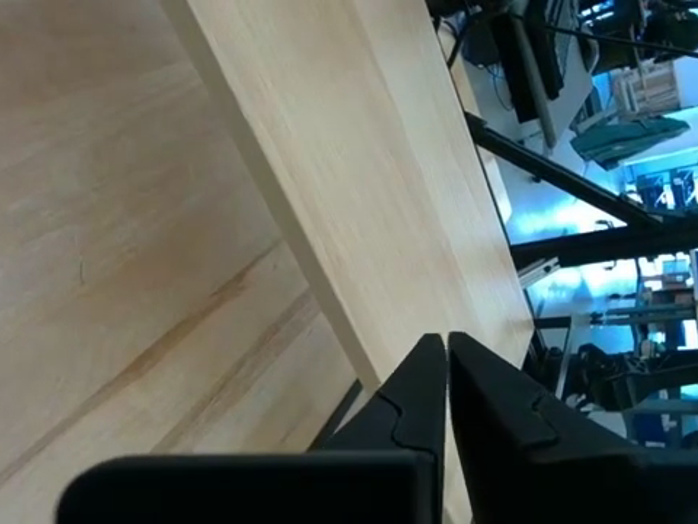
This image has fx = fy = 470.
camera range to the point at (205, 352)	31.7 centimetres
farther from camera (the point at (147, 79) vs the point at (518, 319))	The point at (518, 319)
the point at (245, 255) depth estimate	35.3 centimetres
